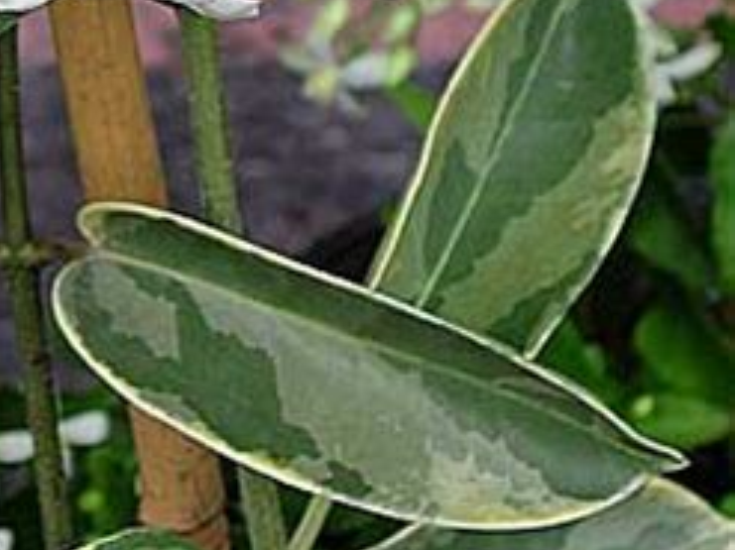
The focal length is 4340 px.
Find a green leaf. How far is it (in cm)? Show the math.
Location: (334, 385)
Edge pixels: (61, 277), (632, 492)
Size in the image = √((632 - 61)² + (492 - 277)²) = 610 px
Physical size ≈ 8.6 cm
Distance = focal length × physical size / size in the image = 4340 × 8.6 / 610 = 61.2 cm
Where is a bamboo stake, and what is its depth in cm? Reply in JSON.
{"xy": [135, 176], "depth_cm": 66.9}
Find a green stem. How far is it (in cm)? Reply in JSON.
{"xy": [28, 301], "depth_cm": 67.6}
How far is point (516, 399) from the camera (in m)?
0.602
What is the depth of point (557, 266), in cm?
70.7
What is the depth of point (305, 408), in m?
0.613
